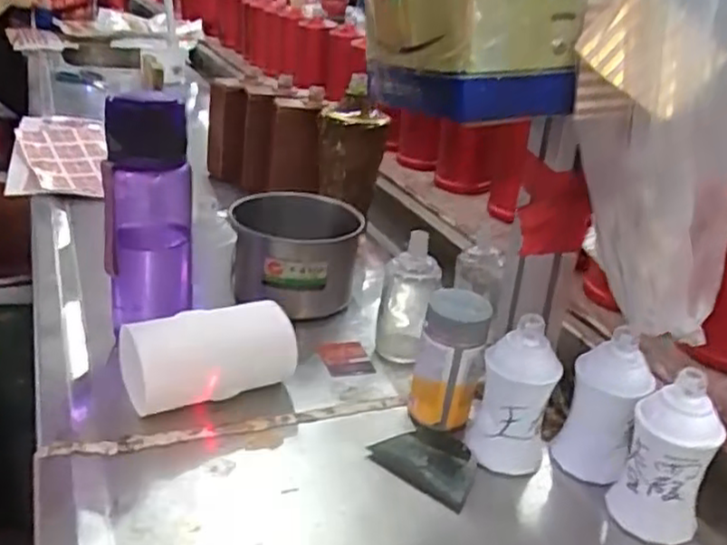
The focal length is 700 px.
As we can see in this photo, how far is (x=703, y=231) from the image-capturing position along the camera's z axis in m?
0.426

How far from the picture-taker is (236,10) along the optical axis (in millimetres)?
2120

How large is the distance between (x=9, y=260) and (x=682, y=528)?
49.16 inches

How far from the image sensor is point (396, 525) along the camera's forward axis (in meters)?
0.502

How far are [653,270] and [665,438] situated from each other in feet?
0.374

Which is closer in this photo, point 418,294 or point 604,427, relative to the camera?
point 604,427

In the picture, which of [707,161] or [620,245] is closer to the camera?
[707,161]

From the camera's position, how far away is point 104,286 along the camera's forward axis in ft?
3.080

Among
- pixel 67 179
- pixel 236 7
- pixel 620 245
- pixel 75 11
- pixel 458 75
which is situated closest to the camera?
pixel 458 75

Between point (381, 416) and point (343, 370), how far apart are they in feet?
0.263

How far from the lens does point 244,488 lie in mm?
498

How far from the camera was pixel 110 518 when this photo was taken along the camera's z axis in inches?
18.32

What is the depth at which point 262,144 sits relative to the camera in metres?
1.037

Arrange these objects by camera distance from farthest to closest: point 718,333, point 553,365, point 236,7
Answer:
point 236,7 → point 718,333 → point 553,365

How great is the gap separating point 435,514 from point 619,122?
0.975 ft

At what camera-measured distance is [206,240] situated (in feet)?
2.240

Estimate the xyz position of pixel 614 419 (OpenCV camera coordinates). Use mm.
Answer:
(183, 107, 517)

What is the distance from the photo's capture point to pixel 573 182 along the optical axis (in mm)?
532

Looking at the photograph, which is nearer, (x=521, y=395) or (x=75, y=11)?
(x=521, y=395)

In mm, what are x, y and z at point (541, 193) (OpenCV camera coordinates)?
(140, -62, 554)

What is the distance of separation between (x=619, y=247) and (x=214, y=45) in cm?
177.1

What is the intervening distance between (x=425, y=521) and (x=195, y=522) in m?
0.159

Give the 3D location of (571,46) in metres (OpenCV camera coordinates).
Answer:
(0.127, -0.138, 0.428)
